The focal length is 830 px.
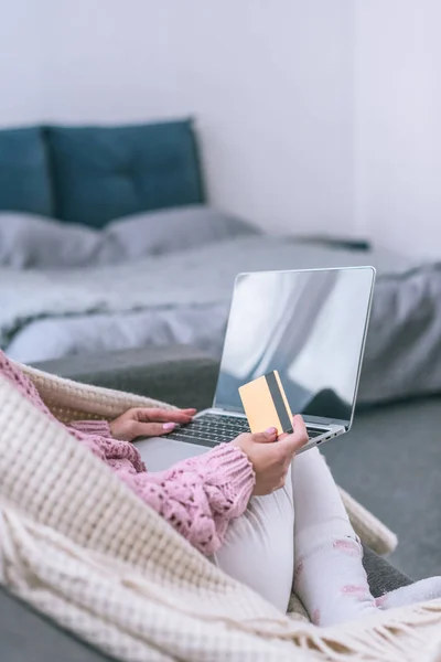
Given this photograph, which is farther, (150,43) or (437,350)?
(150,43)

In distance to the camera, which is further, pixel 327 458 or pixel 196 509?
pixel 327 458

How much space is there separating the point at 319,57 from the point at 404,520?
2663 millimetres

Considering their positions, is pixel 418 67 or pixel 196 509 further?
pixel 418 67

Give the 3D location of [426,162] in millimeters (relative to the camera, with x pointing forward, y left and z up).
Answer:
(3342, -827, 676)

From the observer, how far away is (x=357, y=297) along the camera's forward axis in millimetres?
1066

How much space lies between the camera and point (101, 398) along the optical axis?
1128 millimetres

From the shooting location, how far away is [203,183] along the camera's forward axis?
11.6ft

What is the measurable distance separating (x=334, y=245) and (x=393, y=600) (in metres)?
2.57

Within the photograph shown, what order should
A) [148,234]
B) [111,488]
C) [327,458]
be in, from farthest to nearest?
[148,234]
[327,458]
[111,488]

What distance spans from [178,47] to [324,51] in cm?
69

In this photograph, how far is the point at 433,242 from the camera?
3373 millimetres

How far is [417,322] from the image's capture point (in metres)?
2.05

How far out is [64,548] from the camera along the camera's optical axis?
604mm

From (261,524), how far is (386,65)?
3060 mm

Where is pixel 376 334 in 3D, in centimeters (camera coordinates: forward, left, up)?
(200, -38, -1)

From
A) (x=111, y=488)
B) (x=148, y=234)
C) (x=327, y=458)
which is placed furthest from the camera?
(x=148, y=234)

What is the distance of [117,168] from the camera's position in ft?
10.7

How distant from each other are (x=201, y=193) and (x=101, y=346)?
1.80m

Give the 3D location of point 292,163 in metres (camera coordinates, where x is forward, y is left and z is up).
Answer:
(3.73, -0.32, 0.75)

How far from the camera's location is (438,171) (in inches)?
129

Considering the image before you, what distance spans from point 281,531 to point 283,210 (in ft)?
9.80

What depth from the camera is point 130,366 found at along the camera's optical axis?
1.38m
